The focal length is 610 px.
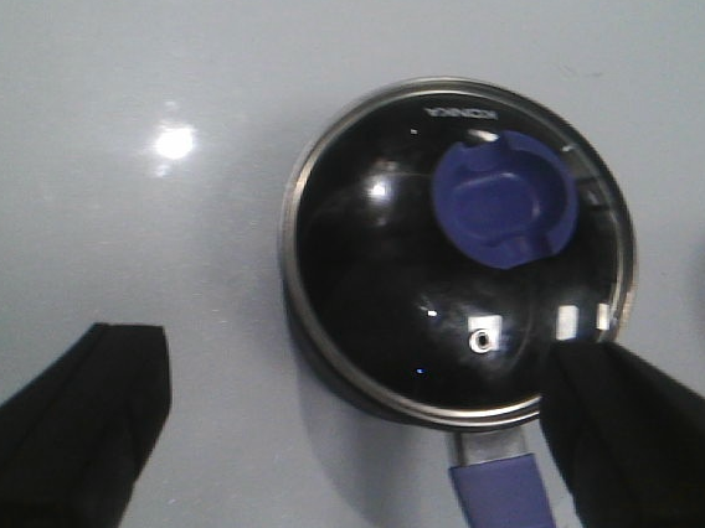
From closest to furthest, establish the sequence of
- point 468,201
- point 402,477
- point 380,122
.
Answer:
point 468,201, point 380,122, point 402,477

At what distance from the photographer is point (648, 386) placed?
3.47 inches

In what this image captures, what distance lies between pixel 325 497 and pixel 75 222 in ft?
0.685

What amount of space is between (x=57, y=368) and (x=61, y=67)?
13.74 inches

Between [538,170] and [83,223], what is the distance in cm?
25.4

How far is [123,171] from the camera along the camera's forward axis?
0.368 metres

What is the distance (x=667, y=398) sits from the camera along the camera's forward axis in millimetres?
84

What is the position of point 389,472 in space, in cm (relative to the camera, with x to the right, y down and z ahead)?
(2.0, 11.4, 34.0)

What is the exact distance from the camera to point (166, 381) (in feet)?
0.340

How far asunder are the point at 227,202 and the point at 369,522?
7.80 inches

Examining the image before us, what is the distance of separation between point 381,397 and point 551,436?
170 mm

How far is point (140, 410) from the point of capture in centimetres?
9.2

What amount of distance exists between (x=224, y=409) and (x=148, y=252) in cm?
10.0

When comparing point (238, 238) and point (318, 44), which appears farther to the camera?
point (318, 44)

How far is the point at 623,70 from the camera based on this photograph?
452mm

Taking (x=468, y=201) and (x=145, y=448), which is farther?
(x=468, y=201)

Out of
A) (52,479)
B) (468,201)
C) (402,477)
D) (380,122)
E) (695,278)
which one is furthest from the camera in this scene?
(695,278)

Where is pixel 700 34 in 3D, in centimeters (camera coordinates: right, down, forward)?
(27.8, -18.4, 47.6)

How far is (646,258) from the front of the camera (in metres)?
0.405

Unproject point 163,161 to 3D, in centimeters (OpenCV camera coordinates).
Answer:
(-11.6, -6.3, 37.4)

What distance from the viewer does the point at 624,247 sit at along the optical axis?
0.991 ft

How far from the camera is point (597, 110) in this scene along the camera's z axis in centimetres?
43.6

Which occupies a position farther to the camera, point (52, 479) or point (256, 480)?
point (256, 480)
